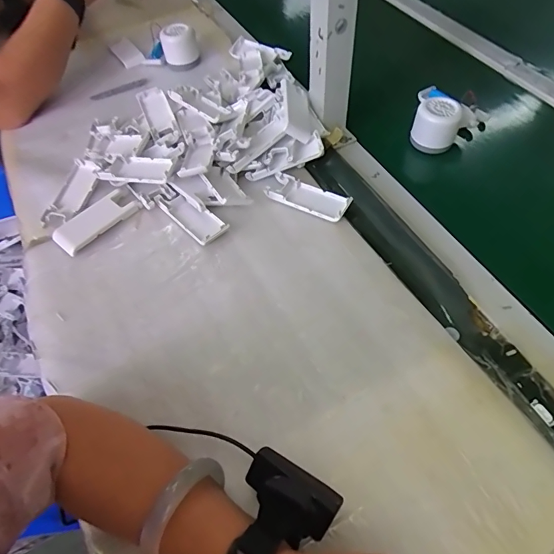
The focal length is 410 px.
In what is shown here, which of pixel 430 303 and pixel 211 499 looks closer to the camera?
pixel 211 499

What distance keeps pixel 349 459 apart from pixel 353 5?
48.0 centimetres

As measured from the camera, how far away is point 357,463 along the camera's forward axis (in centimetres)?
33.2

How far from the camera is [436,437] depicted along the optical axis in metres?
0.341

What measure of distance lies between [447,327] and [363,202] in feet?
0.606

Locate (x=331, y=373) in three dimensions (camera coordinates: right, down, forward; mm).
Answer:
(51, 90, 381)

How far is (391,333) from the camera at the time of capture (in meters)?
0.400

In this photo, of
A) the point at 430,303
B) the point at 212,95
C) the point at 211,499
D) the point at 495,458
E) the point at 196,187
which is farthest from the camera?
the point at 212,95

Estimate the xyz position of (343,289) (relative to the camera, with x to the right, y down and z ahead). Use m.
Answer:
(0.070, 0.013, 0.433)

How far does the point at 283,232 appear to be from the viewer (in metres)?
0.484

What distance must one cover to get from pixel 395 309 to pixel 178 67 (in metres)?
0.555

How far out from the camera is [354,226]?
0.486 metres

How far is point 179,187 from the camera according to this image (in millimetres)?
508

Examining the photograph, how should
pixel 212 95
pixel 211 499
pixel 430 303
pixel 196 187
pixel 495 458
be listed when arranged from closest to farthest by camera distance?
pixel 211 499 → pixel 495 458 → pixel 430 303 → pixel 196 187 → pixel 212 95

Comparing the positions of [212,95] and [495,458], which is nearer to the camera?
[495,458]

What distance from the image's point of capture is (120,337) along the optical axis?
0.408 meters

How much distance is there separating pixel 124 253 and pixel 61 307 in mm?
89

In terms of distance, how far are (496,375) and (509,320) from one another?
0.213 feet

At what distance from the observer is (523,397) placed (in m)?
0.366

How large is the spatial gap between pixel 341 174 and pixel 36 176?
0.404 metres

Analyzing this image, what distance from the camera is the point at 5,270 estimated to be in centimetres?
70.2

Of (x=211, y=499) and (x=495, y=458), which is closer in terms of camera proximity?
(x=211, y=499)

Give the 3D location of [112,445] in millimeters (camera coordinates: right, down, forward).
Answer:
(-125, 129, 312)
